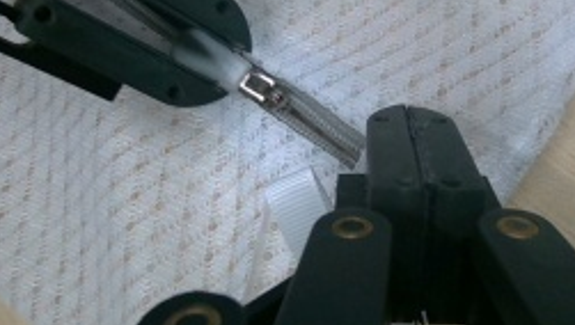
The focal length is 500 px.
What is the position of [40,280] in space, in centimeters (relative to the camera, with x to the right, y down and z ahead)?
(-6.0, 2.9, 13.6)

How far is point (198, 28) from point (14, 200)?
0.07 meters

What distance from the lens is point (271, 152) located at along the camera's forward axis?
4.61 inches

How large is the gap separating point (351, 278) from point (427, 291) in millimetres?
21

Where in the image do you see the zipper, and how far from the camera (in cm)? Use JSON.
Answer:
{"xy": [321, 120], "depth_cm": 11.2}

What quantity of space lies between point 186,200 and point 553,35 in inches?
3.61

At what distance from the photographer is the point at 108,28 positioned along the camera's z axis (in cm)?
9.5

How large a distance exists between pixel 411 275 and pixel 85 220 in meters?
0.09

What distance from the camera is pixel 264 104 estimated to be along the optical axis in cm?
11.3

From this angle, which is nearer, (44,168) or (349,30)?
(349,30)

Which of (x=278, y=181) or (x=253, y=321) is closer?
(x=253, y=321)

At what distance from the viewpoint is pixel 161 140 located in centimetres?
12.7

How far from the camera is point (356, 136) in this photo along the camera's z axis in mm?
111

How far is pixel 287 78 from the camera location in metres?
0.12

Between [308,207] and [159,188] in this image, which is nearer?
[308,207]

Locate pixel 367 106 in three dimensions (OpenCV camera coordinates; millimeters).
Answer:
(18, -13, 112)

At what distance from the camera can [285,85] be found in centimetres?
11.5

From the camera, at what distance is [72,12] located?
9.2 cm
